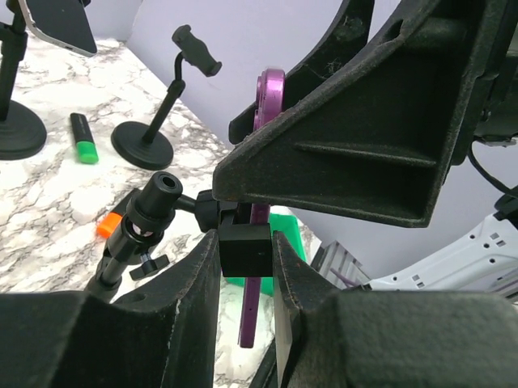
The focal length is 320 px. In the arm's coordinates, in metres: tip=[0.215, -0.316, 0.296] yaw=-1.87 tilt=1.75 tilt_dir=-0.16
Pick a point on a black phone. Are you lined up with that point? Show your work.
Black phone: pixel (58, 22)
Going straight down, the gripper lands at: (247, 238)
Gap right in the picture ≈ -0.185 m
Gap up in the picture ≈ 0.229 m
Picture right, in the arm's axes = (cos(yaw), sin(yaw)) = (cos(-1.87), sin(-1.87)) = (-0.295, -0.956)
Picture up, in the arm's axes = (-sin(yaw), cos(yaw)) = (0.956, -0.295)
Move = gap right * picture right + gap up * picture up = -0.185 * (-0.295, -0.956) + 0.229 * (0.956, -0.295) = (0.273, 0.109) m
Target = tip + move = (0.215, -0.316) + (0.273, 0.109) = (0.488, -0.207) m
Distance to move = sqrt(0.273^2 + 0.109^2) = 0.294 m
Lined up (within 0.02 m)? 0.294 >= 0.02, so no
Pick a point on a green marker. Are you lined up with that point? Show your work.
Green marker: pixel (85, 145)
Going straight down, the gripper lands at: (247, 238)
Gap right in the picture ≈ -0.141 m
Gap up in the picture ≈ 0.322 m
Picture right, in the arm's axes = (cos(yaw), sin(yaw)) = (cos(-1.87), sin(-1.87)) = (-0.295, -0.956)
Picture up, in the arm's axes = (-sin(yaw), cos(yaw)) = (0.956, -0.295)
Move = gap right * picture right + gap up * picture up = -0.141 * (-0.295, -0.956) + 0.322 * (0.956, -0.295) = (0.349, 0.040) m
Target = tip + move = (0.215, -0.316) + (0.349, 0.040) = (0.564, -0.276) m
Distance to move = sqrt(0.349^2 + 0.040^2) = 0.351 m
Lined up (within 0.02 m)? 0.351 >= 0.02, so no
